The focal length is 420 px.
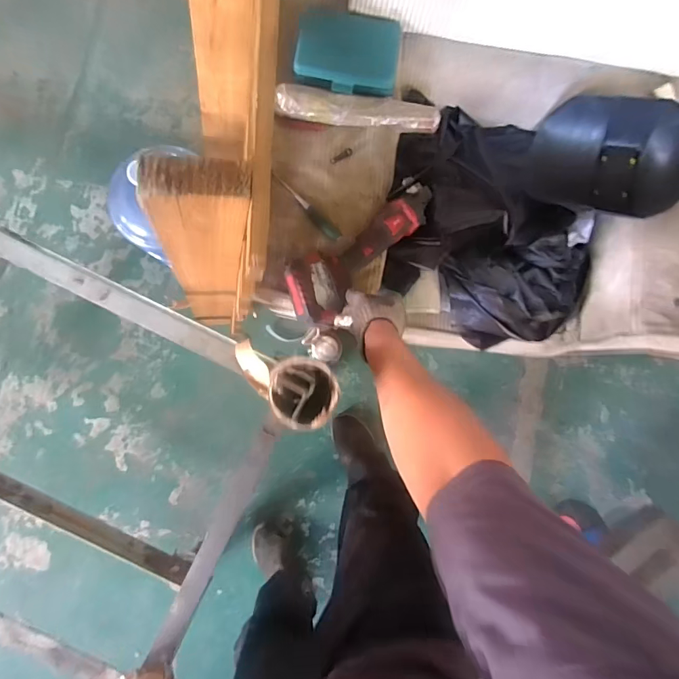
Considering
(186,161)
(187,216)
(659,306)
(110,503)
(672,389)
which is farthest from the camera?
(672,389)

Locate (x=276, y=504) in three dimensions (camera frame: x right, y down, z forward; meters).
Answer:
(-0.192, 0.496, 1.323)

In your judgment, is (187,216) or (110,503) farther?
(110,503)

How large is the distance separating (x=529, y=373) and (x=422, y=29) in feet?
3.423

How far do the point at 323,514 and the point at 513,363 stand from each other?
2.533 ft

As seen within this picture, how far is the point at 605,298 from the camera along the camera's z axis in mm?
970

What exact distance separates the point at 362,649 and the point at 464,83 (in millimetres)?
1006

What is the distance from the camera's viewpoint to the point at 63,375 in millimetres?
1283

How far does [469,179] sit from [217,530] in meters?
0.855

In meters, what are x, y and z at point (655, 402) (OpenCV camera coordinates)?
(1.059, 0.205, 1.426)

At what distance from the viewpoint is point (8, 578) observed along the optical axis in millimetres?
1233

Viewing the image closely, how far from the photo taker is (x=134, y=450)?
129.0 cm

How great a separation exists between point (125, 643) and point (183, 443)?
1.694 ft

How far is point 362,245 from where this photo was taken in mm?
817

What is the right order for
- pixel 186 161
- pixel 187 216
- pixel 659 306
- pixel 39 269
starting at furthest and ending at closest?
pixel 659 306 → pixel 39 269 → pixel 187 216 → pixel 186 161

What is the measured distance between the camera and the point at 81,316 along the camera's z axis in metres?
1.275

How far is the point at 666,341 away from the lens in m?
0.875

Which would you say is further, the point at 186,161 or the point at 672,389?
the point at 672,389

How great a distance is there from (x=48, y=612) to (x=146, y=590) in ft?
0.918

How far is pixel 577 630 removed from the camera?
7.87 inches

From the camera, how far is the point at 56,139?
4.178 feet

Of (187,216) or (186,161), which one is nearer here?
(186,161)

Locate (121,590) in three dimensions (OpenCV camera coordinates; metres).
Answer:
(-0.601, 0.689, 1.221)
